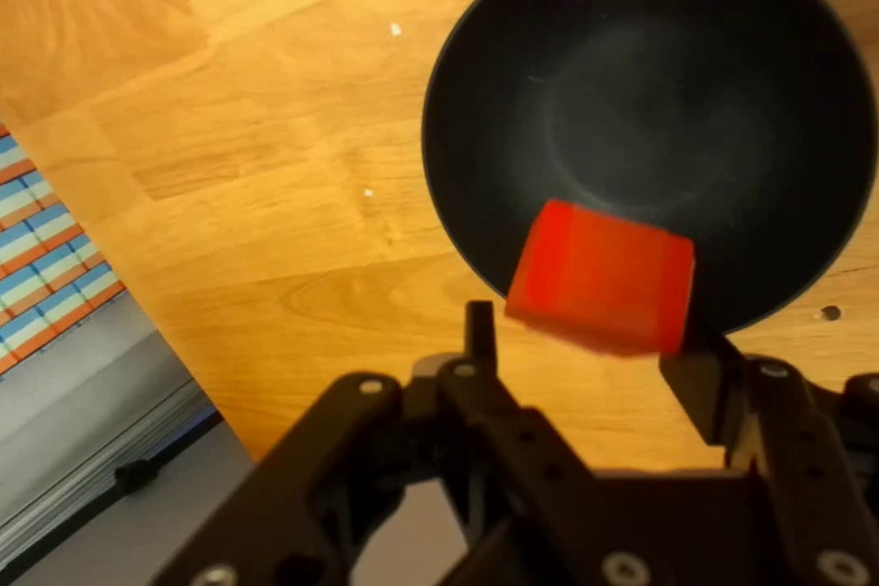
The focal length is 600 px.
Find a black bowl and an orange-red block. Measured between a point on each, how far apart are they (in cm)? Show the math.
Black bowl: at (675, 112), depth ≈ 27.1 cm
Orange-red block: at (600, 290), depth ≈ 14.8 cm
Offset across the image ≈ 10.1 cm
Depth offset = 27.1 − 14.8 = 12.3 cm
Straight-line distance = √(offset across the image² + depth offset²) = √(10.1² + 12.3²) = 15.9 cm
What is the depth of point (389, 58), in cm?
30.4
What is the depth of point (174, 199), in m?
0.415
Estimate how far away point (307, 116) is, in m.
0.340
